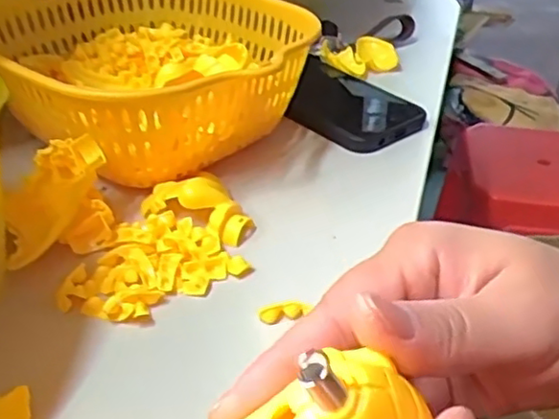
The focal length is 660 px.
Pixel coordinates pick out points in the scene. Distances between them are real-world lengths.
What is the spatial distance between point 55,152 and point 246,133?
12.0 centimetres

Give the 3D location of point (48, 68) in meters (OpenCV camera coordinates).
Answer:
(-0.156, -0.095, 0.459)

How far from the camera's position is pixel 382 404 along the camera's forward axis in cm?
14.4

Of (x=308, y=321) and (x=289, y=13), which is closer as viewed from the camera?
(x=308, y=321)

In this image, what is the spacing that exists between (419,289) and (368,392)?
0.189ft

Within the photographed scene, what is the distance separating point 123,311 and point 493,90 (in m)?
1.601

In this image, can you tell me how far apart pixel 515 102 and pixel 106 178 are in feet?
5.012

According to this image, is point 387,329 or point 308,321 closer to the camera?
point 387,329

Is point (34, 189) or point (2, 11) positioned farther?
point (2, 11)

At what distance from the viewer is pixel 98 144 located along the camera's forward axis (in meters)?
0.374

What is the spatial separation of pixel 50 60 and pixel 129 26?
0.275 ft

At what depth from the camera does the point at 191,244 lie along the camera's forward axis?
0.359m

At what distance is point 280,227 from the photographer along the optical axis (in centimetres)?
39.4

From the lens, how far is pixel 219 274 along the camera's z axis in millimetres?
350

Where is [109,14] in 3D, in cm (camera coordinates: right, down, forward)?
(-12.8, -14.7, 51.3)

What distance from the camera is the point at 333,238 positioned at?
0.386 meters

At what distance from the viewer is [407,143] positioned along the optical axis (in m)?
0.482

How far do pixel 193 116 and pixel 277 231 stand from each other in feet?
0.268

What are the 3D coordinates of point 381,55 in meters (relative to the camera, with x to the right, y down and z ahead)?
(0.091, -0.137, 0.588)

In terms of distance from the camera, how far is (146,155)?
385mm

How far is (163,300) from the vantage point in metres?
0.334

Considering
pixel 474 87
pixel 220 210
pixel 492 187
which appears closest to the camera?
pixel 220 210

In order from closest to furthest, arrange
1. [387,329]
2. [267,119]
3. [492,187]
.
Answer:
[387,329] → [267,119] → [492,187]
